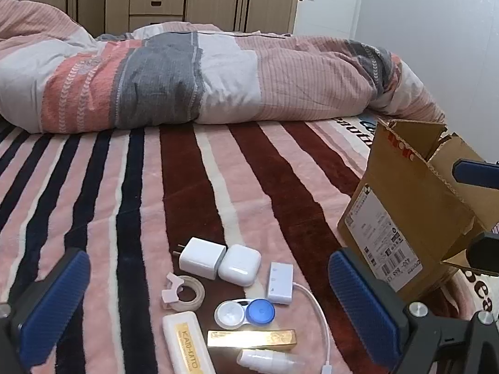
The tape roll, when compared with the open cardboard box at (410, 215) in the photo, sits on the left.
To place the white charger at the white hub, the robot would have to move it horizontally to the right in the image.
Left/right direction to push the white case at (189, 352) to the open cardboard box at (410, 215): right.
Moving the small white bottle over to the open cardboard box at (410, 215) requires a horizontal shift in the frame to the right.
The open cardboard box at (410, 215), when compared with the earbud case at (239, 270) in the photo, sits on the right.
The open cardboard box at (410, 215) is placed, relative to the gold bar, to the right in this shot.
Toward the tape roll, the open cardboard box at (410, 215) must move in the image in this vertical direction: down.
